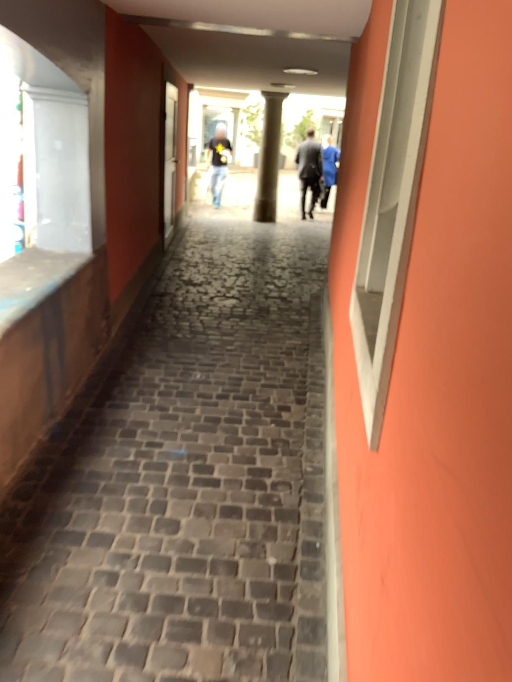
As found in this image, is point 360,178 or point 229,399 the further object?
point 229,399

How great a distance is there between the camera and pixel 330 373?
2.36 metres

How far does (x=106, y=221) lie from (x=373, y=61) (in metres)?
1.77

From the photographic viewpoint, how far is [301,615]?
66.9 inches

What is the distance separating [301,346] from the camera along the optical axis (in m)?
3.99

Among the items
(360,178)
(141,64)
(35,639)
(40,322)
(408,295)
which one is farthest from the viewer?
(141,64)

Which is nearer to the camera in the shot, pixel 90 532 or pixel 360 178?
pixel 90 532

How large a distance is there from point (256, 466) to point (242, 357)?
4.27 feet

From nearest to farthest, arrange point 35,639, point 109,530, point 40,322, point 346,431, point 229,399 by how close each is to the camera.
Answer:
1. point 35,639
2. point 346,431
3. point 109,530
4. point 40,322
5. point 229,399

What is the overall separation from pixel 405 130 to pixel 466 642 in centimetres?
125

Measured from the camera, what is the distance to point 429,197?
87 centimetres

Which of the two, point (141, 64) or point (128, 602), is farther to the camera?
point (141, 64)

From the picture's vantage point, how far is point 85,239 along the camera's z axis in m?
3.36

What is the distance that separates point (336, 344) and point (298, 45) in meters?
3.14

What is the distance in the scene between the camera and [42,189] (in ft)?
10.4

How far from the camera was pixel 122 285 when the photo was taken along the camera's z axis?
4305mm

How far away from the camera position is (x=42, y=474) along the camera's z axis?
7.48ft

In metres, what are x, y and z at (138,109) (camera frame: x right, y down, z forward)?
(-0.93, -1.80, 4.58)

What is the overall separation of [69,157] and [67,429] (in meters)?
1.53

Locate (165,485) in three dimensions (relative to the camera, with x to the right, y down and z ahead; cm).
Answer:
(-36, 60, 229)

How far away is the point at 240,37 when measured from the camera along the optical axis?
176 inches

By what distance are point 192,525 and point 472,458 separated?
1.68 metres

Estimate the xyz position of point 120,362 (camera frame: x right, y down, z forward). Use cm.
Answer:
(-82, 18, 350)
